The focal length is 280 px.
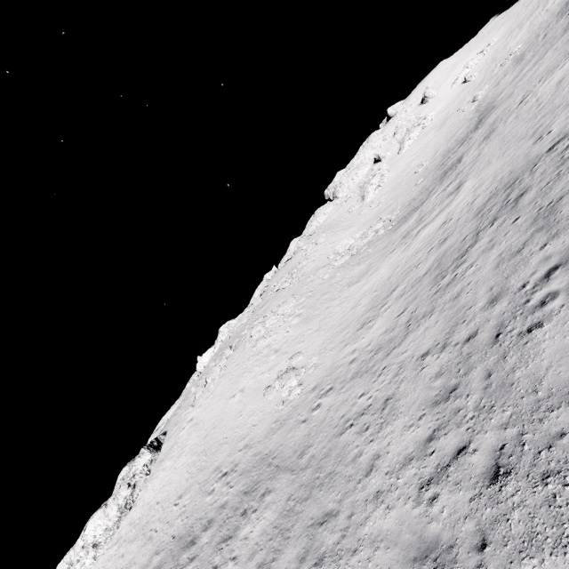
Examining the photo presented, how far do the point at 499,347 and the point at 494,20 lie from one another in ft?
300

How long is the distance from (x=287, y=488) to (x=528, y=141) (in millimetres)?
24085

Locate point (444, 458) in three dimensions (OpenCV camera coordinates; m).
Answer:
(4.21, 4.56, 7.47)

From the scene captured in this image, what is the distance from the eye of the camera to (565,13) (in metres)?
35.9

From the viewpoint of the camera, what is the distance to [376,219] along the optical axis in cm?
3941

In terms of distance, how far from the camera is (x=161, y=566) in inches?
605

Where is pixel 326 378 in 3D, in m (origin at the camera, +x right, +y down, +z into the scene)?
(2.59, 5.75, 17.45)

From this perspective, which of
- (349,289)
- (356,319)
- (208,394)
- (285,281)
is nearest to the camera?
(356,319)

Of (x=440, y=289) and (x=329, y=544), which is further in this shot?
(x=440, y=289)

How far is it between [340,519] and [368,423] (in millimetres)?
3373

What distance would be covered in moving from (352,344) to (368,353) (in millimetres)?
2524

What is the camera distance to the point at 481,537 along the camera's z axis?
5551 mm

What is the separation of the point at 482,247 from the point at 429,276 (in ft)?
10.3

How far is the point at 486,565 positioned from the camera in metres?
5.18

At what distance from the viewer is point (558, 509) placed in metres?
4.89

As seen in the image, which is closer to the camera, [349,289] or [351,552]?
[351,552]

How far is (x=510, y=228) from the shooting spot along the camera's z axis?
41.2 feet

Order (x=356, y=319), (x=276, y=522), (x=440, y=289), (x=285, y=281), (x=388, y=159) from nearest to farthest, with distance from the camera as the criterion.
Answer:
(x=276, y=522) < (x=440, y=289) < (x=356, y=319) < (x=285, y=281) < (x=388, y=159)

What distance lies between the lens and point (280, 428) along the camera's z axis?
56.1ft

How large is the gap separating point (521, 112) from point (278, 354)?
94.8 feet

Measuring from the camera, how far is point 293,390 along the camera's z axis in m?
18.9

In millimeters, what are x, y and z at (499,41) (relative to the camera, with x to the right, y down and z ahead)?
(41248, -46714, 54656)
